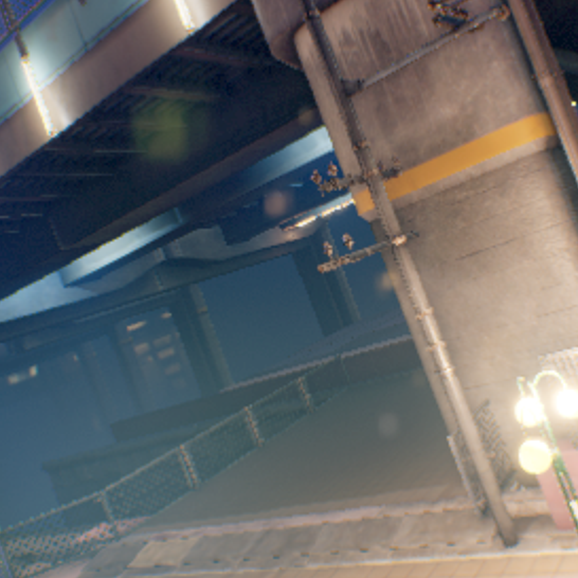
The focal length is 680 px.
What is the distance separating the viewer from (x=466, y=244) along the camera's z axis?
32.4 ft

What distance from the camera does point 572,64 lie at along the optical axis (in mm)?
15329

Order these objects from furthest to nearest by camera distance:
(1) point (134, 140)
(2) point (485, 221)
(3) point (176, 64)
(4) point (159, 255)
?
(4) point (159, 255), (1) point (134, 140), (3) point (176, 64), (2) point (485, 221)

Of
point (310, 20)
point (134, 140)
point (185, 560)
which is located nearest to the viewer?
point (310, 20)

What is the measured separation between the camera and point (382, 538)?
10.2 m

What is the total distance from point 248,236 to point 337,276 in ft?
35.9

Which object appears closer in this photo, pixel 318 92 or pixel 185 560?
pixel 318 92

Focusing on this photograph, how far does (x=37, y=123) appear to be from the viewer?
54.2ft

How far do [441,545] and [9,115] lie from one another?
14.2 meters

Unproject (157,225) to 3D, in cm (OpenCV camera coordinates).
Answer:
(-520, -269, 2789)

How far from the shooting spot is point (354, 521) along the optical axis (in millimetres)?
10987

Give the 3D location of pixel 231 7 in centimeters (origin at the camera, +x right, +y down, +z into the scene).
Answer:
(-102, -528, 1241)

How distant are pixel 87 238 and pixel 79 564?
10.2 m

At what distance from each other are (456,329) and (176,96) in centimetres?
924

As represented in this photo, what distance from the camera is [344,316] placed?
1957 inches

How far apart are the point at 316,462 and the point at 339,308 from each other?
3451 centimetres

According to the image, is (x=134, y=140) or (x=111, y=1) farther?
(x=134, y=140)

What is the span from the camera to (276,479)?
1545 centimetres

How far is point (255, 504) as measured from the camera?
14193mm

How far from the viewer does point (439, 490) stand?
35.9ft

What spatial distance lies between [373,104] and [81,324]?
1768 inches

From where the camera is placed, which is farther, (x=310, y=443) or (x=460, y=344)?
(x=310, y=443)

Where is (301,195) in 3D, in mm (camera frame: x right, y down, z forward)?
(846, -5239, 36979)
